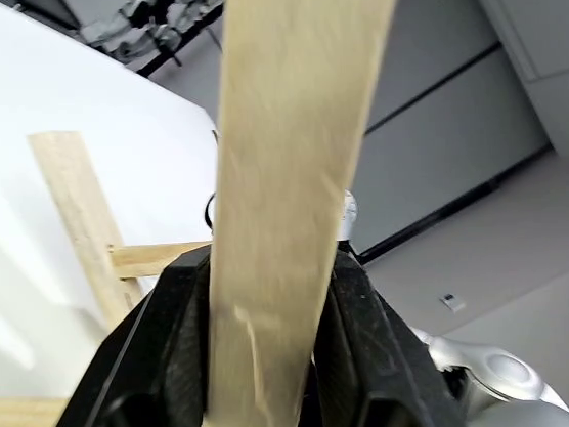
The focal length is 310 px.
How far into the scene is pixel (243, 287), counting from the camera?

0.06 m from the camera.

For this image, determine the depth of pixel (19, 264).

It's about 0.25 m away.

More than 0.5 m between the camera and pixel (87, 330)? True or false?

false

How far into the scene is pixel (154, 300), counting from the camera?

Somewhere near 0.06 m.

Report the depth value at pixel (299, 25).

Looks like 0.05 m.

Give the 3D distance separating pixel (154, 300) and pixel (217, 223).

About 0.02 m.

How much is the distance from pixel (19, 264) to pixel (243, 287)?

They're about 0.29 m apart.

